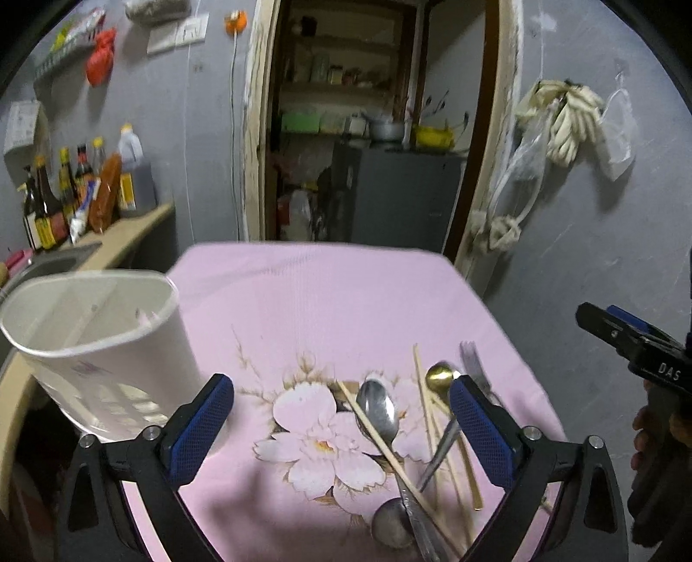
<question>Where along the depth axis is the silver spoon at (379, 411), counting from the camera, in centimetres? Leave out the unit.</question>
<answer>20.6</answer>
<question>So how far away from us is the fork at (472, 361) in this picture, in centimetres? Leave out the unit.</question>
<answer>27.1</answer>
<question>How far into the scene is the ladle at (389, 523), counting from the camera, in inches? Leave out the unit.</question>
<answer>5.1</answer>
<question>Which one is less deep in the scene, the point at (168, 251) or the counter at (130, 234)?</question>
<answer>counter at (130, 234)</answer>
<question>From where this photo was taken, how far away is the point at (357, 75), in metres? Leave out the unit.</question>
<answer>1.375</answer>
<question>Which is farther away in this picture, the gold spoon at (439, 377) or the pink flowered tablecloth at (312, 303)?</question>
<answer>pink flowered tablecloth</answer>
